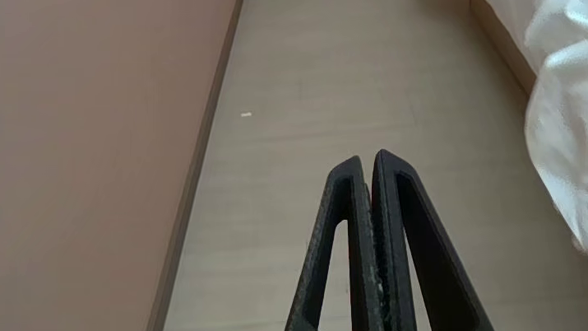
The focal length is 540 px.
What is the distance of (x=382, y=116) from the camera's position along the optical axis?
1417 mm

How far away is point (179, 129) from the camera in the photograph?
124.1 centimetres

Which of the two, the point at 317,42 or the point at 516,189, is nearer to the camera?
the point at 516,189

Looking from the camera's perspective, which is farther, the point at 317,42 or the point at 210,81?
the point at 317,42

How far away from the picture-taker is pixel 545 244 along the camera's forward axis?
3.225ft

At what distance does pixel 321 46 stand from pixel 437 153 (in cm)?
70.8

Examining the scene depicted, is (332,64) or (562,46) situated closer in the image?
(562,46)

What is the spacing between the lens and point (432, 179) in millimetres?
1185

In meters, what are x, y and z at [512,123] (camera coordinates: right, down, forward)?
(0.553, -0.104, 1.306)

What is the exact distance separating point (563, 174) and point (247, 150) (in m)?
0.983

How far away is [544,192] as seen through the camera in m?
1.097

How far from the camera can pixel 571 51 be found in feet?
1.574

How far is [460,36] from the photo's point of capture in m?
1.723

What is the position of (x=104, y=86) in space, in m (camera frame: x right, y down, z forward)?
(-0.304, -0.126, 0.881)

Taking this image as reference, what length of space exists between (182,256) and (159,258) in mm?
105

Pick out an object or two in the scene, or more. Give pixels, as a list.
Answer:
- bed [502, 44]

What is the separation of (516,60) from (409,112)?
335 millimetres

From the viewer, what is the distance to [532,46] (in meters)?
0.601
